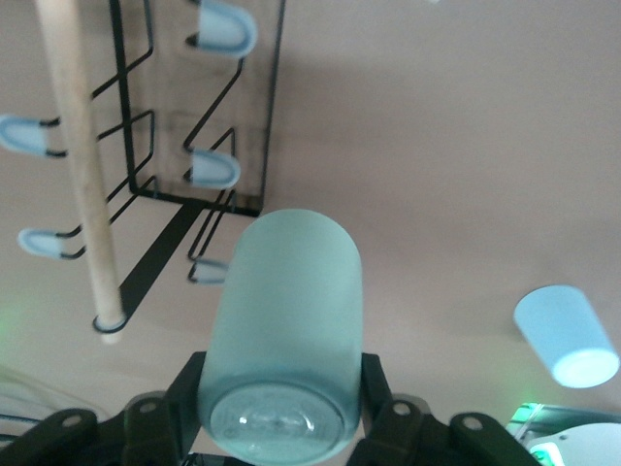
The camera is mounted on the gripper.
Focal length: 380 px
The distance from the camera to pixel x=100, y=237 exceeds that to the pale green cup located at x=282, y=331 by 7 centimetres.
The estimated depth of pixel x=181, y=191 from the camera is 38 centimetres.
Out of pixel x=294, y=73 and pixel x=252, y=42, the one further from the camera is pixel x=294, y=73.
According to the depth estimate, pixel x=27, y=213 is 41 centimetres from the camera.
